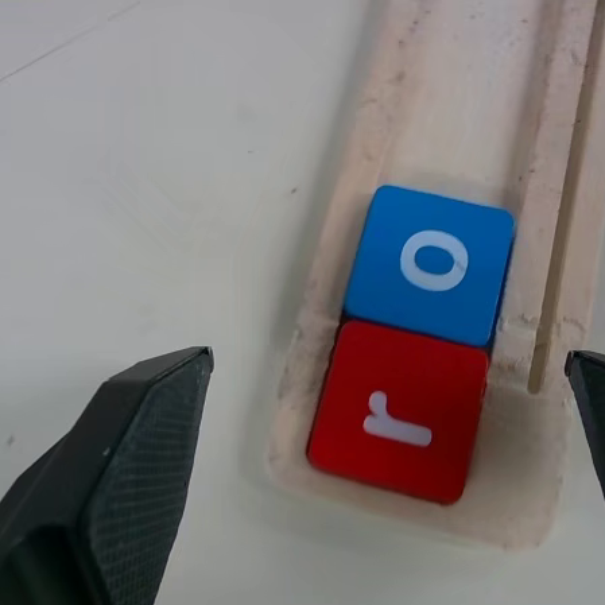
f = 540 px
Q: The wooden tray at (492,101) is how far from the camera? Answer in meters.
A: approx. 0.142 meters
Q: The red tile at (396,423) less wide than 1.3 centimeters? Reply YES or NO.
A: NO
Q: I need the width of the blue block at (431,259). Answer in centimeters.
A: approx. 3.2 centimeters
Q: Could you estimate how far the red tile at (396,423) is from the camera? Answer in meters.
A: approx. 0.108 meters
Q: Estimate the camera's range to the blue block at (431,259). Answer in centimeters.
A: approx. 11.7 centimeters
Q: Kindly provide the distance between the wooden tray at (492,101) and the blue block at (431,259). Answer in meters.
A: approx. 0.055 meters
